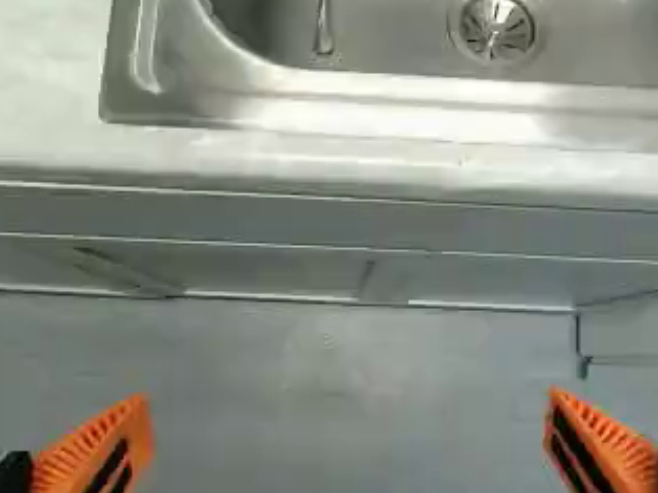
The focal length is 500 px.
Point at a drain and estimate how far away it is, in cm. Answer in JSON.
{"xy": [495, 30], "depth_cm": 55.6}
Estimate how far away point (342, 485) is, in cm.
111.1
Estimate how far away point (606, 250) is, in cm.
48.6
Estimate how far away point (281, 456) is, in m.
1.115
